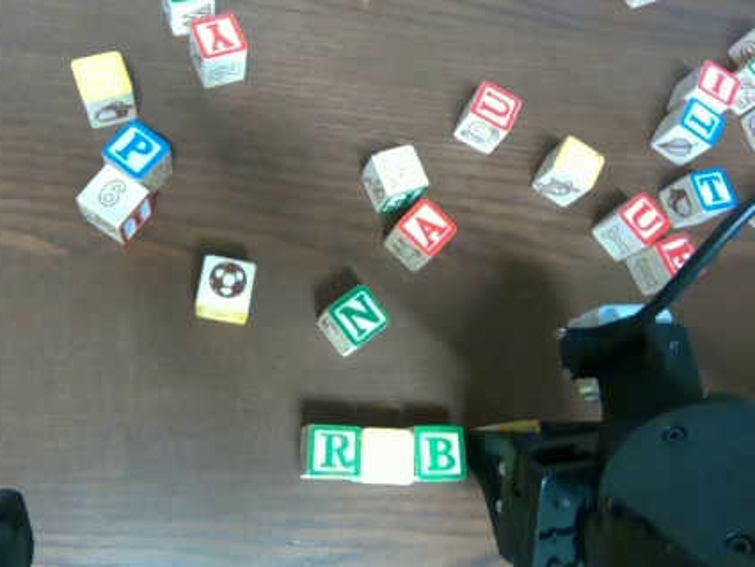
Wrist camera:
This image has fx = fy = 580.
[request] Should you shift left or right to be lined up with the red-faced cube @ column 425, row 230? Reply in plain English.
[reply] Relative to the gripper, the red-faced cube @ column 425, row 230 is on the right.
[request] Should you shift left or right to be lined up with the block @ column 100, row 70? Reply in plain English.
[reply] Relative to the gripper, the block @ column 100, row 70 is on the left.
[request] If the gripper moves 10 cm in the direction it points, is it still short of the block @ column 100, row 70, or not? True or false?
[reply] true
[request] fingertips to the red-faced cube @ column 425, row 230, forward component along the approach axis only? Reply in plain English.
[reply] The remaining forward travel before the fingers are even with the red-faced cube @ column 425, row 230 is 27.5 cm.
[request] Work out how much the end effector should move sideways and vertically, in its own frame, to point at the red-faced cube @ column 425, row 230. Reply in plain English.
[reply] The sideways and vertical offset from the gripper's axis to the red-faced cube @ column 425, row 230 is 7.5 cm right and 3.5 cm down.
